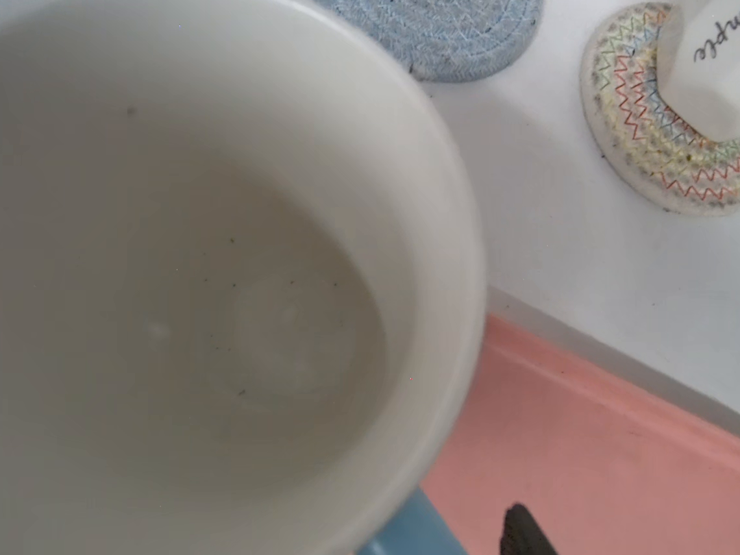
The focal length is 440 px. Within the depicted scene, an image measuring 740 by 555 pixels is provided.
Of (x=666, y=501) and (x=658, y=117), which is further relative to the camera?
(x=658, y=117)

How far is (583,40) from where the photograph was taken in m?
0.201

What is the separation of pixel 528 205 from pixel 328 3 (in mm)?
117

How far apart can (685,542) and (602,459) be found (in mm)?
43

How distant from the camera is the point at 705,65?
157 mm

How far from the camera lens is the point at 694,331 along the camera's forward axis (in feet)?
0.578

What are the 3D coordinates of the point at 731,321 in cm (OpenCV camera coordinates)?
(16.0, 1.8, 17.8)

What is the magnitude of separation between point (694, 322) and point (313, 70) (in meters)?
0.191

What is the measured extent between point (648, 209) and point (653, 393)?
0.076m

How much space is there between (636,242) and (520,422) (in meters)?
0.092

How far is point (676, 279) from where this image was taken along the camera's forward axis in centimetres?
18.0

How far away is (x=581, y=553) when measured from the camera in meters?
0.153

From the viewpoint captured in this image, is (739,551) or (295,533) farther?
(739,551)

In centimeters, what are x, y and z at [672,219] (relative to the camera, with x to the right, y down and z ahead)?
(13.8, -2.5, 18.6)

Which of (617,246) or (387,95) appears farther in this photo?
(617,246)

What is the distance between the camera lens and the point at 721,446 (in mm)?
160

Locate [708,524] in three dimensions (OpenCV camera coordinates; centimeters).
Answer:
(13.2, 9.0, 15.8)

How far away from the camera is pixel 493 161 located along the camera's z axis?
0.607 feet

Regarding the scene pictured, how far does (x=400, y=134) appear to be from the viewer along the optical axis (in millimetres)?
73

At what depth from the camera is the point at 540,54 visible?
19.8cm

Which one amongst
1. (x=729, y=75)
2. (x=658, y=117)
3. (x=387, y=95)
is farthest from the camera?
(x=658, y=117)

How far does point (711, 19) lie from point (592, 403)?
0.465 feet

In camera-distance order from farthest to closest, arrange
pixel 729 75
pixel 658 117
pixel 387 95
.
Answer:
pixel 658 117
pixel 729 75
pixel 387 95
